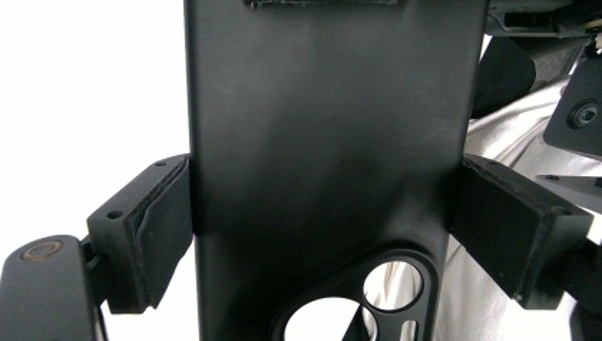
Between the case located at (328, 142) and pixel (168, 113), how far is it?
Options: 0.263 metres | 0.120 metres | 0.081 metres | 0.178 metres
0.120 metres

whether pixel (221, 143) is farther from the viewer than pixel (404, 284)
Options: Yes | No
No

Of the two, pixel (168, 113) and the case located at (328, 142), which is closest to the camera?
Options: the case located at (328, 142) | pixel (168, 113)
the case located at (328, 142)

